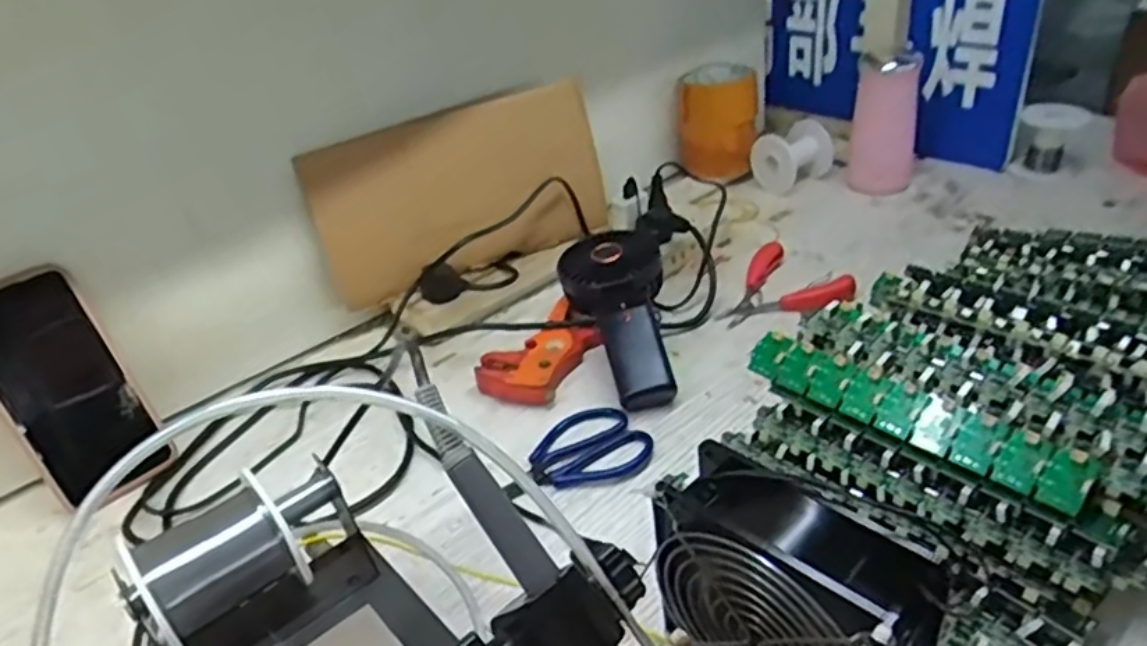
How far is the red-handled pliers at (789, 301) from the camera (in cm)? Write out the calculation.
Edge pixels: (713, 319), (855, 292)
Physical size across the view ≈ 12.9 cm
Size in the image = sqrt((855 - 713)^2 + (319 - 292)^2) = 145 px
Focal length ≈ 780 px
Depth = focal length * physical size / size in the image = 780 * 12.9 / 145 = 69.4 cm
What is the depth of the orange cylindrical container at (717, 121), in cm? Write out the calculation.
Edge pixels: (717, 61), (717, 180)
Physical size across the view ≈ 13.9 cm
Size in the image = 180 - 61 = 119 px
Depth = focal length * physical size / size in the image = 780 * 13.9 / 119 = 91.1 cm
